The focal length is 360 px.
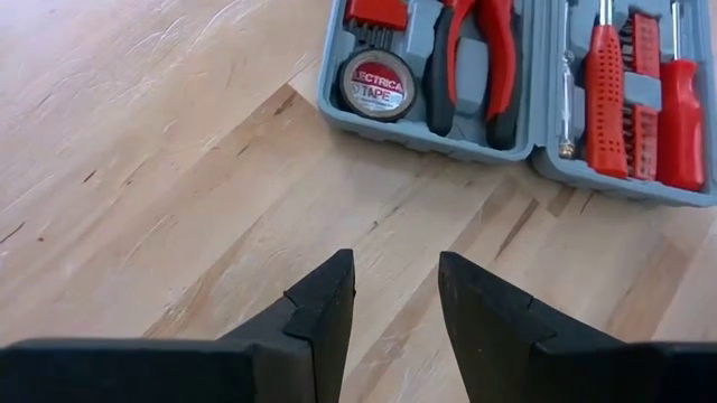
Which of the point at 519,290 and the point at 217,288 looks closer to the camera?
the point at 519,290

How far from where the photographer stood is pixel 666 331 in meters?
0.22

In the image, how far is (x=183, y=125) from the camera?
7.32 inches

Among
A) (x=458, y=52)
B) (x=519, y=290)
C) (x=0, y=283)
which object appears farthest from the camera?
(x=458, y=52)

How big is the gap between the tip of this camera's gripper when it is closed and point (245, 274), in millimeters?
96

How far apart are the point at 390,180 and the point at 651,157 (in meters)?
0.15

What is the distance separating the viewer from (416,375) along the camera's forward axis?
0.605 feet

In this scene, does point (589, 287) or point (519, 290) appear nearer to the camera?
point (519, 290)

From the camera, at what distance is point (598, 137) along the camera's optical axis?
203 millimetres

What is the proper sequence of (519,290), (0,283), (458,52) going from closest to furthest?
1. (519,290)
2. (0,283)
3. (458,52)

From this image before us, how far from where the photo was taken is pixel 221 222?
0.591 feet

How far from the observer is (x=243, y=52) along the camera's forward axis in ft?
0.66

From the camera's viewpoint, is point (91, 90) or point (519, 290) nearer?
point (519, 290)

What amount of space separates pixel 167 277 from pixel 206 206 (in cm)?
3.8

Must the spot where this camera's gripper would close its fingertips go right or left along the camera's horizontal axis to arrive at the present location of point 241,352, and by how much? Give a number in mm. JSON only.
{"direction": "left", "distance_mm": 22}

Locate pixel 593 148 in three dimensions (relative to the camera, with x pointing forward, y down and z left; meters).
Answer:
(0.202, -0.032, -0.130)

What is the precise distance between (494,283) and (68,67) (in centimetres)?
22.0

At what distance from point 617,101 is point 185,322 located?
263 mm

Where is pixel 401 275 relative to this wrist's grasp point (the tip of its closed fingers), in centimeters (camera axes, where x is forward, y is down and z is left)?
(8.4, 1.9, -1.1)

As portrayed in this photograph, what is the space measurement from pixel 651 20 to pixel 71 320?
1.226 ft

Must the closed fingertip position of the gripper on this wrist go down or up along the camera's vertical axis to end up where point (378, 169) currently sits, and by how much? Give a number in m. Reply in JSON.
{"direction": "up", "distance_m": 0.039}

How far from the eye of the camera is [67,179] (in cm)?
17.0

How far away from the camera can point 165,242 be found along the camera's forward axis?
0.567ft

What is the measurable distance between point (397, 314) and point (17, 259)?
177 millimetres

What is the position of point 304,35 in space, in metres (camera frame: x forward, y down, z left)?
(0.211, -0.099, 0.033)

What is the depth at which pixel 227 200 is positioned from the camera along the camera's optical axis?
0.18 m

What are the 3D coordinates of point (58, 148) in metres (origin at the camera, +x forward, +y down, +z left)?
(0.172, -0.027, 0.145)
